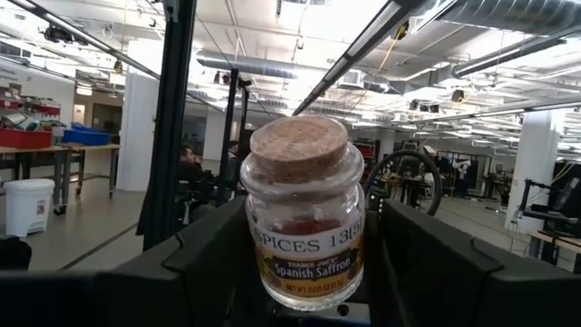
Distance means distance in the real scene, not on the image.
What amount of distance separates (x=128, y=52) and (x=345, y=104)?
3.947m

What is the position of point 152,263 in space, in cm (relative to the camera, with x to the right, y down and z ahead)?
(-2.8, 2.1, 6.1)

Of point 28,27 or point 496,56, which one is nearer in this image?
point 496,56

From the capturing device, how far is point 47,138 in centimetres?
357.8

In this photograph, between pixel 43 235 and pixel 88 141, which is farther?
pixel 88 141

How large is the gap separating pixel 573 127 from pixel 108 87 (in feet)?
26.191

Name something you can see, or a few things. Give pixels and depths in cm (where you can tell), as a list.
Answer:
- cork stopper (299, 147): 8.5 cm
- small glass saffron jar (304, 228)

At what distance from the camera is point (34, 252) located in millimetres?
3038

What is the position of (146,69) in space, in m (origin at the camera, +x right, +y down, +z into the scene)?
(-2.473, -1.596, 5.100)

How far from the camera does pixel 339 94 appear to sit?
561.1cm

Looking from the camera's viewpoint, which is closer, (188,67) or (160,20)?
(188,67)

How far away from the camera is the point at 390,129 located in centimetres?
577.8

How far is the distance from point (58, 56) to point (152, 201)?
20.451 ft

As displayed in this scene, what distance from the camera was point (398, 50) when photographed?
4226 millimetres

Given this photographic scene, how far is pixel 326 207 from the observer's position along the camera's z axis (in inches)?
3.36

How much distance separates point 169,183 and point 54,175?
4.789 m

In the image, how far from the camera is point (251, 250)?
4.20 inches

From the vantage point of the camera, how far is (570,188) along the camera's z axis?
3.041m
